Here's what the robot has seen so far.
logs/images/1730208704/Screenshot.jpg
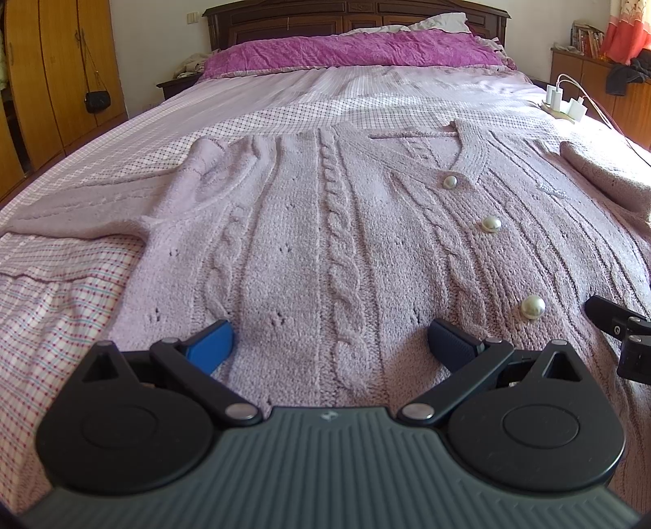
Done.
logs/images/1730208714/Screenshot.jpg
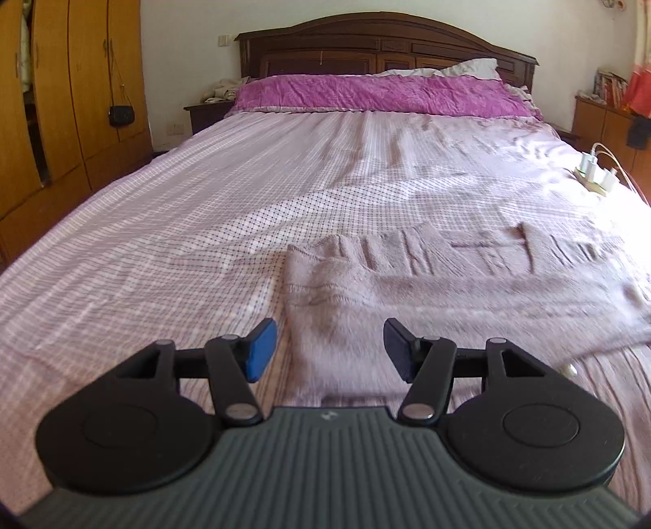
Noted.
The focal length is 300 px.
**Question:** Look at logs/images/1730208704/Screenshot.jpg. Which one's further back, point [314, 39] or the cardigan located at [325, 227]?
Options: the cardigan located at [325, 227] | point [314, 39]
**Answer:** point [314, 39]

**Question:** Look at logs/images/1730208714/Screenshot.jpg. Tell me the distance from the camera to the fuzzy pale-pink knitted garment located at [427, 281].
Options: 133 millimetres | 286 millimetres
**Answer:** 286 millimetres

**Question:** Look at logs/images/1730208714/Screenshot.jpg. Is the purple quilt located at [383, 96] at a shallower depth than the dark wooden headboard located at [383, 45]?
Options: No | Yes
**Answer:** Yes

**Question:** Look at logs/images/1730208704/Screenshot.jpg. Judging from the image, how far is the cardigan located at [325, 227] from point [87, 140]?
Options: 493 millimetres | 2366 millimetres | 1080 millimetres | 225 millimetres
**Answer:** 2366 millimetres

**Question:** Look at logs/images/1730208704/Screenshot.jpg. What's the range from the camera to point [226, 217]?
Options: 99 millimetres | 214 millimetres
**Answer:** 214 millimetres

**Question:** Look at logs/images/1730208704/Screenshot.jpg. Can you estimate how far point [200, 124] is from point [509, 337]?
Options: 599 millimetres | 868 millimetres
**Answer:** 599 millimetres

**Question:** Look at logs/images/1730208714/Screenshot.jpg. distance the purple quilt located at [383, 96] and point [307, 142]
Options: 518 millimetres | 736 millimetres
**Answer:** 736 millimetres

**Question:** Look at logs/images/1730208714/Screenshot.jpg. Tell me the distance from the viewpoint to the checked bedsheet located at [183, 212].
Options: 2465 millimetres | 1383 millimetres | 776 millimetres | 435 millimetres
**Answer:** 435 millimetres

